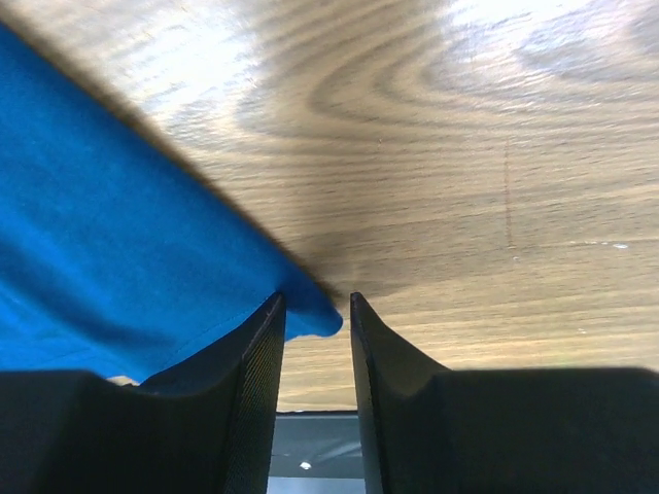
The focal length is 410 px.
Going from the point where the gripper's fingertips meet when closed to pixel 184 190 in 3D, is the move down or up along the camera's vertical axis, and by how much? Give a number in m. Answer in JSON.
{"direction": "up", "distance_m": 0.037}

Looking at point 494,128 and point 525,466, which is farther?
point 494,128

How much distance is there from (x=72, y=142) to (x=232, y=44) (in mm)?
53

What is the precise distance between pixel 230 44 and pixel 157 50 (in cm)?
1.8

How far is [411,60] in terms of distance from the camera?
0.089 meters

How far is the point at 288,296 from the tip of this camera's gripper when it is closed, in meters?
0.010

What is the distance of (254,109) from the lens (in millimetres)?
101

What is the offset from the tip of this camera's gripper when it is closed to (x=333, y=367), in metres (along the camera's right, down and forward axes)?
(0.006, 0.038, 0.049)

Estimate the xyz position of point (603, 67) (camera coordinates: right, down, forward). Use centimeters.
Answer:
(5.9, -4.0, 8.7)

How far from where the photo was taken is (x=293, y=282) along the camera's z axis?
145mm

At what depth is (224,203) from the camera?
125 mm

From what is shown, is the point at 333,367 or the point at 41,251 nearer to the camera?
the point at 41,251

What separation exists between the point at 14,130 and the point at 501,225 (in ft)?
0.453

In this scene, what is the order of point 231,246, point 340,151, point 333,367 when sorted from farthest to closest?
point 333,367
point 231,246
point 340,151

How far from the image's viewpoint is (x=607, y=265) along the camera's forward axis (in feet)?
0.430

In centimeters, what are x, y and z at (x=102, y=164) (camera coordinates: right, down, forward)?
(-6.4, -2.4, 11.1)

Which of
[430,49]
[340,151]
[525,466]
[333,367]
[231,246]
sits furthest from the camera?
[333,367]

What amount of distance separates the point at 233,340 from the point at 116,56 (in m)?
0.073

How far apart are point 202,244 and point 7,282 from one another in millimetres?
77

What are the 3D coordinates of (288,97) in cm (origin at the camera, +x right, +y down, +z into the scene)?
(-1.1, -3.7, 9.8)

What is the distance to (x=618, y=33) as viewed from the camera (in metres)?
0.082

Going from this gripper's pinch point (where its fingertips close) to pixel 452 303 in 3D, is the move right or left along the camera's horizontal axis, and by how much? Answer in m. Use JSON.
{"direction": "right", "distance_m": 0.051}

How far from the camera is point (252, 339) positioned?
101 millimetres

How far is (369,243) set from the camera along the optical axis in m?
0.133

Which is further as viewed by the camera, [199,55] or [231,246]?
[231,246]

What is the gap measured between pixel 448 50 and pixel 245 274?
0.306 feet

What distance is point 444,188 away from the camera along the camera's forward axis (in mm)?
114
